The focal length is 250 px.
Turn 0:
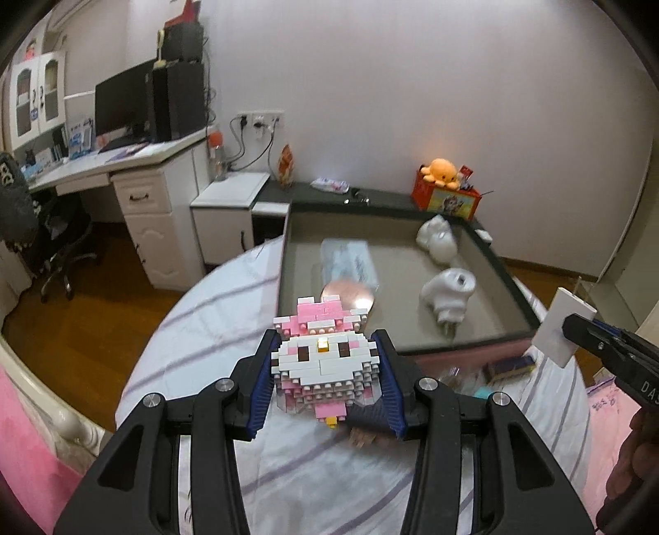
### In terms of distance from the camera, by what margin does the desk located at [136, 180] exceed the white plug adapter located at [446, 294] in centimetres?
51.5cm

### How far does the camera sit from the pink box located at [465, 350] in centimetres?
18.6cm

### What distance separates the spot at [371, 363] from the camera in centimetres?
9.2cm

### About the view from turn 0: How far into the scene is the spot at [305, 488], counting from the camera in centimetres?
13.5cm

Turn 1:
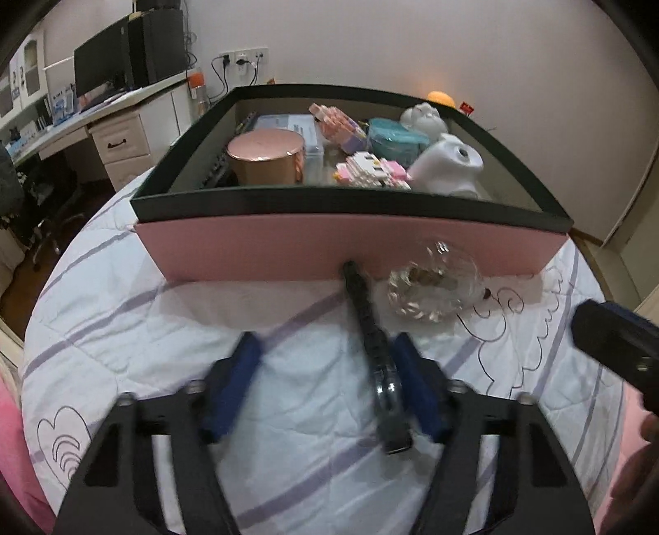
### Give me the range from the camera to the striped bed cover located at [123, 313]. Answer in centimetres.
11.2cm

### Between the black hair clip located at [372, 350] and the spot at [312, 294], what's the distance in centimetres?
4.4cm

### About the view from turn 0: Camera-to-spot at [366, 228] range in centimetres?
36.5cm

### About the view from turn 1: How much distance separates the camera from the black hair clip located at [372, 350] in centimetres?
10.9cm

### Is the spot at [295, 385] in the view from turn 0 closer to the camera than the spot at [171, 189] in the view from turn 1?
yes

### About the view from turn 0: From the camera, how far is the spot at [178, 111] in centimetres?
80.1cm

